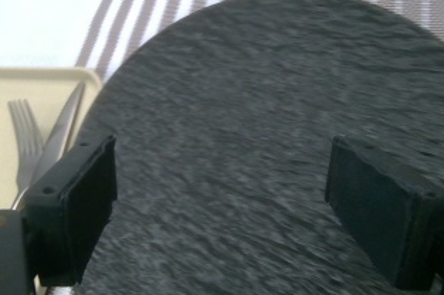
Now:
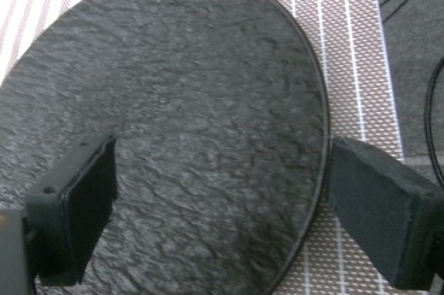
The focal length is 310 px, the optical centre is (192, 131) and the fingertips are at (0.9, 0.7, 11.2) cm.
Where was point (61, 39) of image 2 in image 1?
[180, 42]
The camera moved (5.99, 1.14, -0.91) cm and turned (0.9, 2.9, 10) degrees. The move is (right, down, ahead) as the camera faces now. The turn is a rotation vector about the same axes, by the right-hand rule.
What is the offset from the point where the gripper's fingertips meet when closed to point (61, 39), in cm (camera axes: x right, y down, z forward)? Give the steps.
Same point in image 1: (180, 42)
Lens distortion: small
With the camera's turn undone = (180, 42) rotated by (-0.9, -2.9, -10) degrees = (150, 52)
Disparity in x = 150 - 61 = 89 px
Pixels from centre = 150 - 192 = -42 px
Depth = (focal length * move right - pixels from centre * move ahead) / disparity = (310 * 5.99 - (-42) * (-0.91)) / 89 = (1856.9 - 38.22) / 89 = 1818.68 / 89 = 20.4 cm
Right of the camera ≈ -8.7 cm
Down from the camera ≈ -6.2 cm
Offset = (right, down, depth) - fingertips = (-8.7, -6.2, 20.4) - (0.9, 0.7, 11.2) = (-9.6, -6.9, 9.2) cm
Between the fingers? no
